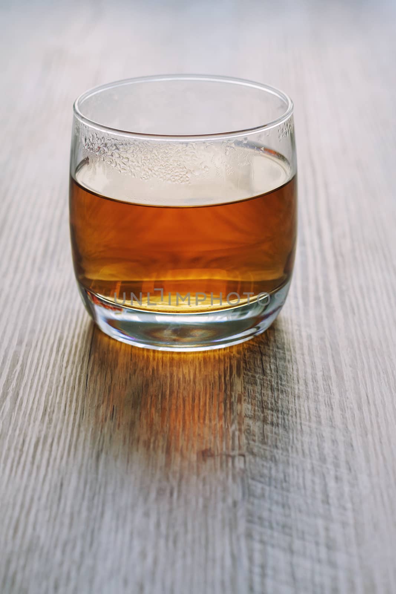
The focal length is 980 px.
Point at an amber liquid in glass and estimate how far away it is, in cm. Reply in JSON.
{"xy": [182, 249], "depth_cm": 34.1}
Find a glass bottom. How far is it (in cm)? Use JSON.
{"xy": [185, 323], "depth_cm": 35.4}
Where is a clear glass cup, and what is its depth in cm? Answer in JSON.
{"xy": [184, 208], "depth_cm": 33.7}
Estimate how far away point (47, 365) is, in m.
0.36
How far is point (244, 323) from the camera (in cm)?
36.4
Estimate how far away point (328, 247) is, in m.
0.45
